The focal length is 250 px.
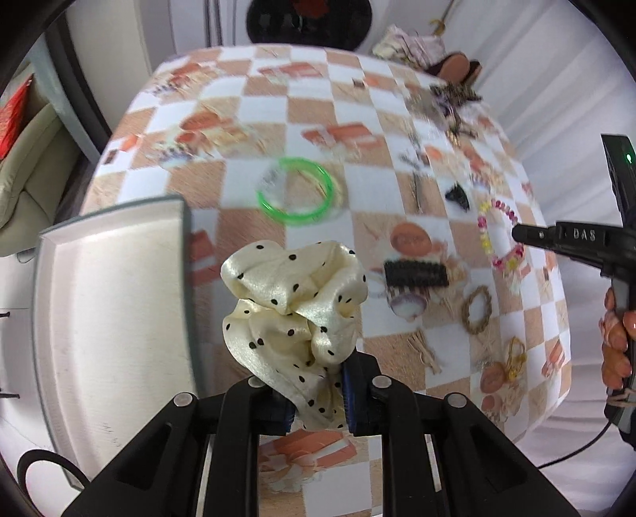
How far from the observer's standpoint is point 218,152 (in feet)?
0.783

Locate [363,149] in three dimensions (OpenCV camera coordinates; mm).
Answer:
(54, -152, 277)

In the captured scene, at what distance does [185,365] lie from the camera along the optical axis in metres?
0.174

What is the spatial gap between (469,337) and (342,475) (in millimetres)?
201

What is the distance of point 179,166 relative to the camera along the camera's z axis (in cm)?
22.5

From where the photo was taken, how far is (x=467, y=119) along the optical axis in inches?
13.66

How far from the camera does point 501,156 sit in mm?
364

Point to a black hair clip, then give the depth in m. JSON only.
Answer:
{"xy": [415, 273], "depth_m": 0.238}

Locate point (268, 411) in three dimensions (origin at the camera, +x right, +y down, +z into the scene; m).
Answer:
(-0.017, 0.045, 0.069)

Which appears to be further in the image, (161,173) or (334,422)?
(161,173)

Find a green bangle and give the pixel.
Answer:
(295, 191)

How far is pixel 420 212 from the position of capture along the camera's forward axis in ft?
0.875

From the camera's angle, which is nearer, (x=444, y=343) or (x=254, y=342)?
(x=254, y=342)

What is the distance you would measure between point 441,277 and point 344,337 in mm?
206

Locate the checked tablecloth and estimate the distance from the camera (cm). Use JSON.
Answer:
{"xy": [247, 119], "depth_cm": 25.9}

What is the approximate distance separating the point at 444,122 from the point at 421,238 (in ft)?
0.774

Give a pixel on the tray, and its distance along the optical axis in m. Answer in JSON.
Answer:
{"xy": [111, 302], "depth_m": 0.170}

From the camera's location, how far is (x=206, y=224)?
215mm

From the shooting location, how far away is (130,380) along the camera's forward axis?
0.509 feet

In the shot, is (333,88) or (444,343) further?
(333,88)

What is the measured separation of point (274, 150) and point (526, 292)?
0.409 meters
